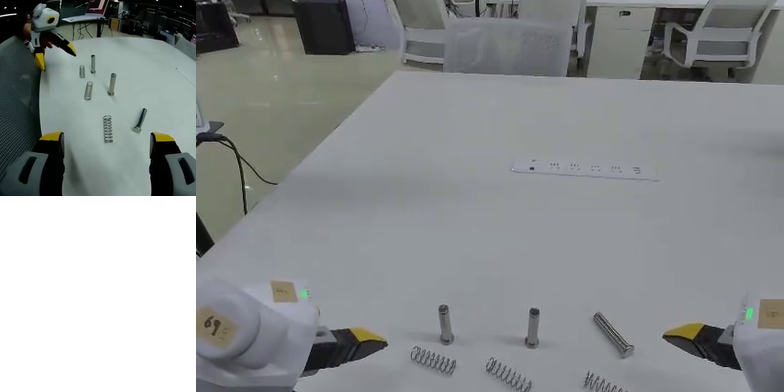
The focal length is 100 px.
The spot at (125, 114) sits 8 inches from the camera.
Taking depth into account, the toppled steel pin at (140, 120) and the coiled steel spring at (108, 129) are 3 inches apart.
From the viewpoint of this photo, the coiled steel spring at (108, 129) is 7 inches away.
The toppled steel pin at (140, 120) sits 7 inches from the camera.
